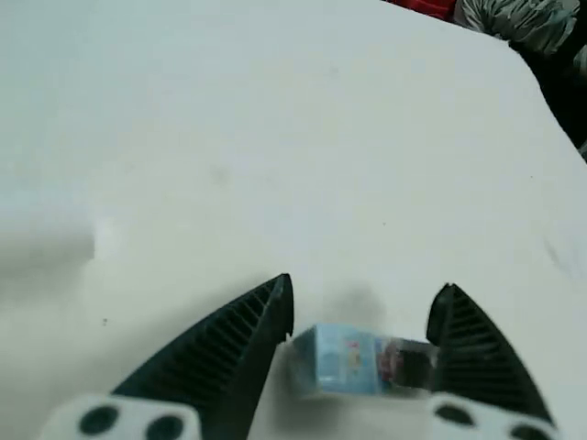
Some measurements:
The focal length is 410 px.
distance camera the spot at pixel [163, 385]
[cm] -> 8.6 cm.
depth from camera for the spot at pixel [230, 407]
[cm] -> 8.9 cm.
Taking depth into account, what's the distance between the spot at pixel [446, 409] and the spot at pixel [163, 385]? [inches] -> 2.2 in.
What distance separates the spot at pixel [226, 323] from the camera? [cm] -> 10.1 cm.
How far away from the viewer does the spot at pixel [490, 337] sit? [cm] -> 9.9 cm.
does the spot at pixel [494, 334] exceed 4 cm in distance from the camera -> Yes.
